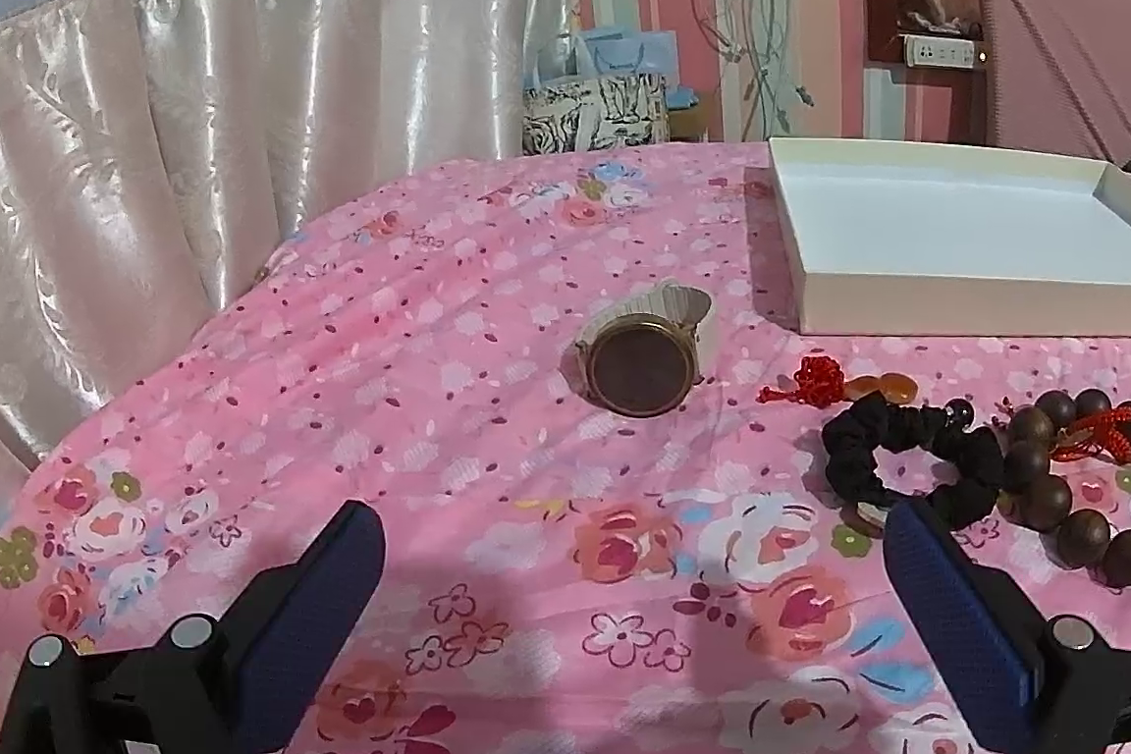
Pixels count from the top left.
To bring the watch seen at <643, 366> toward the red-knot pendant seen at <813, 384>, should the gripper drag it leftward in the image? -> No
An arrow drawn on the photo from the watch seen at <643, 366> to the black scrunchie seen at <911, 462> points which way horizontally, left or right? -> Right
